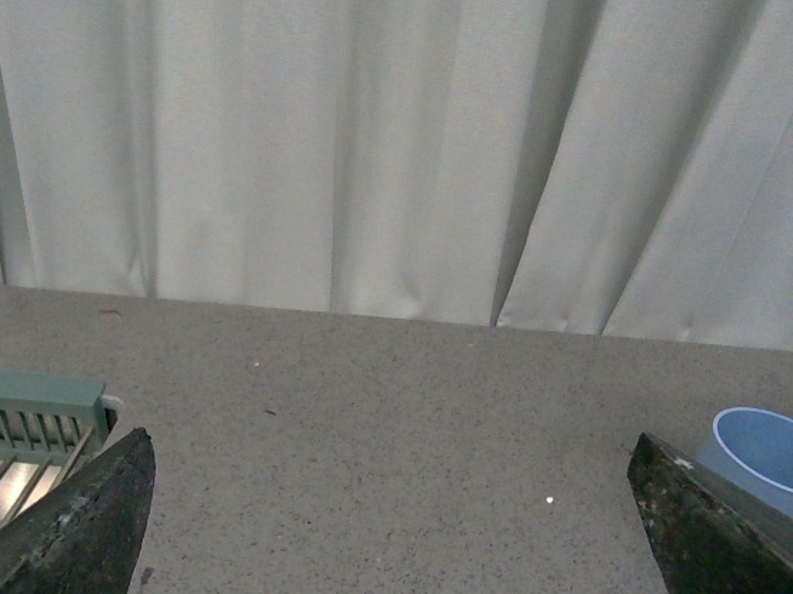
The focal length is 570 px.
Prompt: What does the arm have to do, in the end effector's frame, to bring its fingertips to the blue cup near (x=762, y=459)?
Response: right by 29.9 cm, down by 20.5 cm, forward by 23.3 cm

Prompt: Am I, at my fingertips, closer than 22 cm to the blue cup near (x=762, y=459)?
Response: nope

